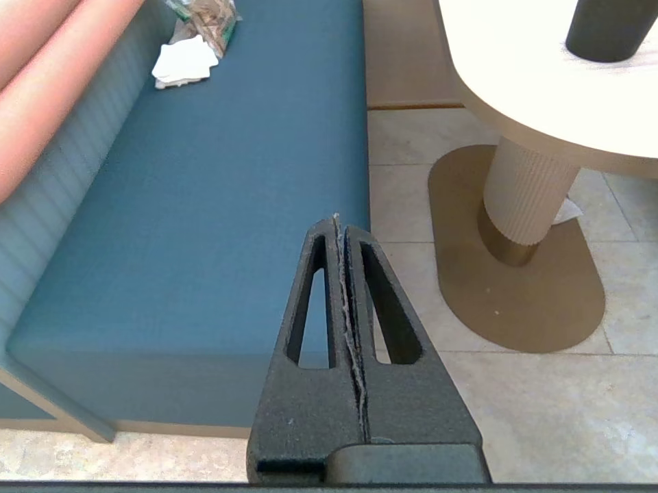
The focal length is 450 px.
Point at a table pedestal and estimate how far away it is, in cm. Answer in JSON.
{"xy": [524, 198], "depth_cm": 98.7}
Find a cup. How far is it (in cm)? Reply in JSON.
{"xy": [606, 27], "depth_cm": 40.0}
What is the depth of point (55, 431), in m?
0.988
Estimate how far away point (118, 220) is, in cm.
80.5
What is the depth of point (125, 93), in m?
1.009
